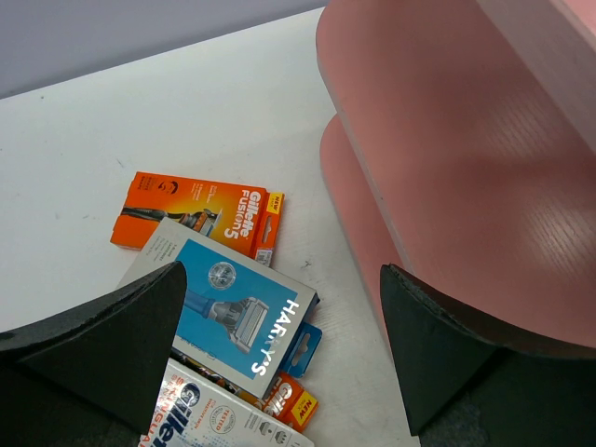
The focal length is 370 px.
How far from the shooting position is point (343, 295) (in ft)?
1.351

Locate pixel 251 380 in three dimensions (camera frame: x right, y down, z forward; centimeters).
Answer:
(-4.0, 13.8, 33.0)

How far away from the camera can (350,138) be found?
268mm

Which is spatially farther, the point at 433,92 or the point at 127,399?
the point at 433,92

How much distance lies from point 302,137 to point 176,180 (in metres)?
0.175

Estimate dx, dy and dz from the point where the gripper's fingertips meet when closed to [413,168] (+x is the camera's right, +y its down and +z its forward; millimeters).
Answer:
(85, -57, 99)

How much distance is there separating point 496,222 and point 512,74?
12.7 centimetres

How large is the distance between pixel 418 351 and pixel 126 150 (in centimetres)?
51.8

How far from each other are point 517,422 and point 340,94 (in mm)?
256

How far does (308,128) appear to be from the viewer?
0.503 metres

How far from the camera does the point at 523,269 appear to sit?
21.6 cm

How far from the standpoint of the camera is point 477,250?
22.2 cm

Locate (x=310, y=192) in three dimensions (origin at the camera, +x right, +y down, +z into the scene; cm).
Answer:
(1.8, -4.5, 46.5)

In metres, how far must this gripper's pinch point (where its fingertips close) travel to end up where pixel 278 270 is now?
0.282

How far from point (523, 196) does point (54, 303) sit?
0.499 meters

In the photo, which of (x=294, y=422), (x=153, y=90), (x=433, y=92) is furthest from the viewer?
(x=153, y=90)

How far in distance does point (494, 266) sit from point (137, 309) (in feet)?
0.653

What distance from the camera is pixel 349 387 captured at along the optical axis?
0.375 m

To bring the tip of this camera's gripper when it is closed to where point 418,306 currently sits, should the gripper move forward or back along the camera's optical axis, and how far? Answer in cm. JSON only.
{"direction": "back", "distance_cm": 4.6}

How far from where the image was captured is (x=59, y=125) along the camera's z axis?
0.548m

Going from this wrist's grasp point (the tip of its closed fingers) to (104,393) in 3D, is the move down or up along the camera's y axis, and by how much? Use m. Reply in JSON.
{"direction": "down", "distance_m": 0.023}

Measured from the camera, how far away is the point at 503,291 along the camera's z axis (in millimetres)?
211

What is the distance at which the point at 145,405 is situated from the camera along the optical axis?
11.0cm

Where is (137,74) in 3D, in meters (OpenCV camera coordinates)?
(-0.251, -0.243, 0.574)

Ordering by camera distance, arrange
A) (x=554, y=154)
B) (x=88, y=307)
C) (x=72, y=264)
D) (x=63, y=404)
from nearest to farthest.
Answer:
(x=63, y=404), (x=88, y=307), (x=554, y=154), (x=72, y=264)

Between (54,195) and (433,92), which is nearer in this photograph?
(433,92)

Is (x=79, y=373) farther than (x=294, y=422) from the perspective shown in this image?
No
